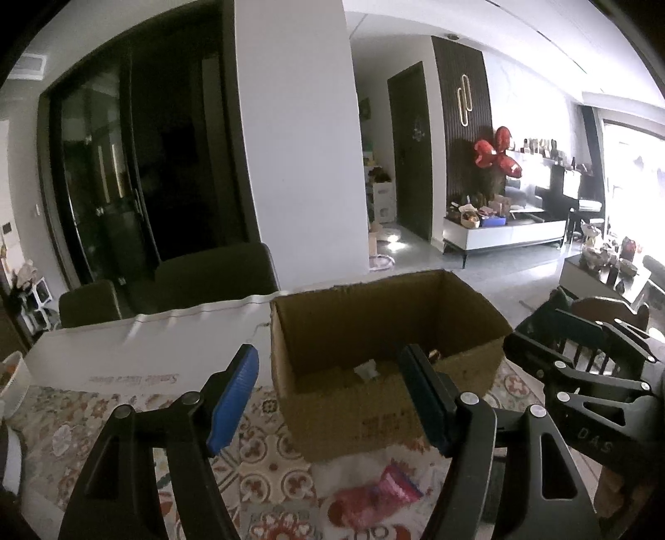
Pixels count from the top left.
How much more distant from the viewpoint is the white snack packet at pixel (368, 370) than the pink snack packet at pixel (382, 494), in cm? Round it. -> 17 cm
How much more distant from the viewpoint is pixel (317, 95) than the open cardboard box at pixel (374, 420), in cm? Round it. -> 81 cm
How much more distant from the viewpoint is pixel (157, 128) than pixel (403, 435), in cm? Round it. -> 78 cm
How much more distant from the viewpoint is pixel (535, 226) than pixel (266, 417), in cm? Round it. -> 179 cm
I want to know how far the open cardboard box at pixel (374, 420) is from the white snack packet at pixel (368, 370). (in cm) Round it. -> 14 cm
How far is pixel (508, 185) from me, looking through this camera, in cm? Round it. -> 216 cm
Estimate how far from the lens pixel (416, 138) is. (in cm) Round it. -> 248 cm
